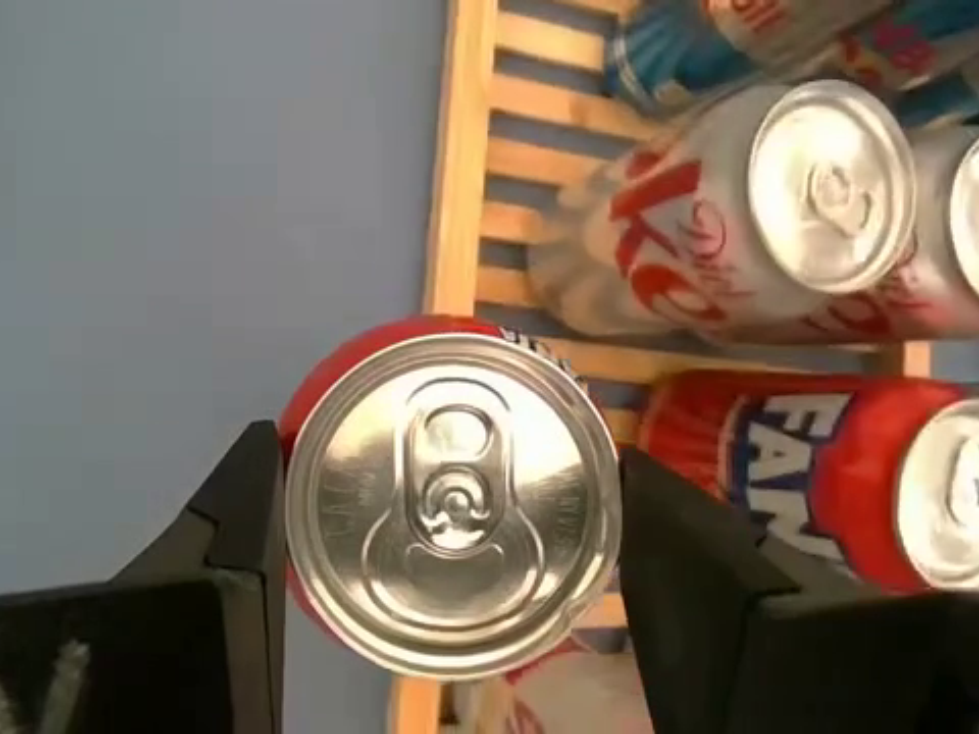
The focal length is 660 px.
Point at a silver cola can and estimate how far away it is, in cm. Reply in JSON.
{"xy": [745, 221], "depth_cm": 16.8}
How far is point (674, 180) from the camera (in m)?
0.19
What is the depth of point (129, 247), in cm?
26.6
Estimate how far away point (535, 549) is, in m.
0.10
